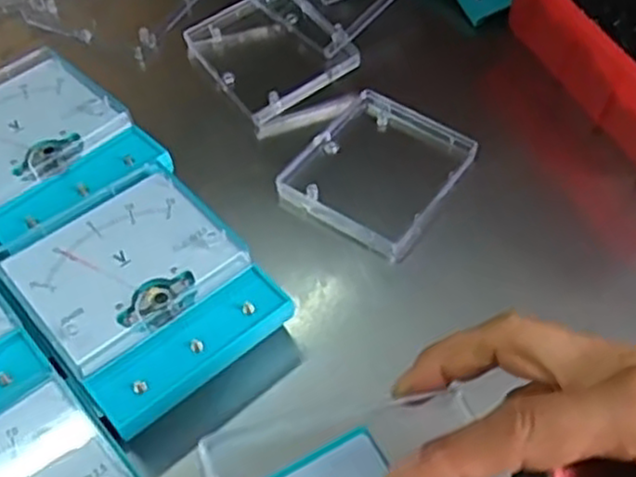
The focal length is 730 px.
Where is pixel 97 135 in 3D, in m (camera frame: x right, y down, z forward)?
(-0.124, -0.059, 0.420)

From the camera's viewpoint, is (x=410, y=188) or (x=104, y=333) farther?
(x=410, y=188)

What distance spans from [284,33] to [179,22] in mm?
79

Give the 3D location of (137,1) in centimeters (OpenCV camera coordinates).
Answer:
(-13.2, -17.5, 54.5)

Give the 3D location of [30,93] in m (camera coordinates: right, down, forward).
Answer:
(-0.168, -0.085, 0.436)

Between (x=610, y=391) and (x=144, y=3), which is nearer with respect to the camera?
(x=610, y=391)

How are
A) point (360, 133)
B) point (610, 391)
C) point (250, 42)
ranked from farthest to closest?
point (250, 42) → point (360, 133) → point (610, 391)

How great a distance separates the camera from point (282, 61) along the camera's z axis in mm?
513

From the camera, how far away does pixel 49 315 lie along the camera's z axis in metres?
0.346

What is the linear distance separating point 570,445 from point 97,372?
0.694 feet

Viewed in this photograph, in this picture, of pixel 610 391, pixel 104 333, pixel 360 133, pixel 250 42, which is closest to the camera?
pixel 610 391

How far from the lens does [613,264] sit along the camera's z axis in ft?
1.551

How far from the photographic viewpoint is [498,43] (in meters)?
0.518

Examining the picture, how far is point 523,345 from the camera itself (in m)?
0.243

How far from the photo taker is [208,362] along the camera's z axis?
343 mm

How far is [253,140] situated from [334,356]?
0.533 feet

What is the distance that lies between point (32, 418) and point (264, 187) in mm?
186

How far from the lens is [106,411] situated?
323 mm

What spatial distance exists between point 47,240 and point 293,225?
13.2 cm

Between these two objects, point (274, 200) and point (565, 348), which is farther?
point (274, 200)

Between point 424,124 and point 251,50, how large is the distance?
0.142 metres

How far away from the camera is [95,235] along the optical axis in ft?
1.231

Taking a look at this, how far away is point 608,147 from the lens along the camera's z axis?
1.517 ft
